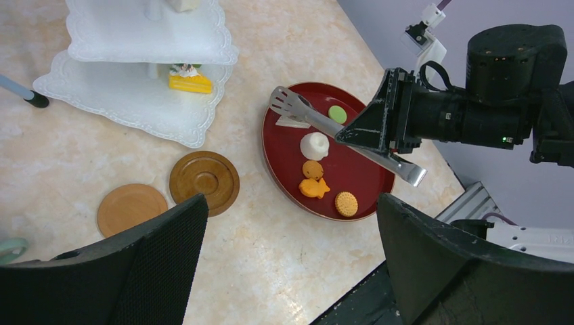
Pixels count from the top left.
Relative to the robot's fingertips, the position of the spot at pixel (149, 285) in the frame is lower.
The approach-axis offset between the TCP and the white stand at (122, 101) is 293 mm.
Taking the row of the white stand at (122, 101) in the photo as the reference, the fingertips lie below it.
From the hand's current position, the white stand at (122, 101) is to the left.
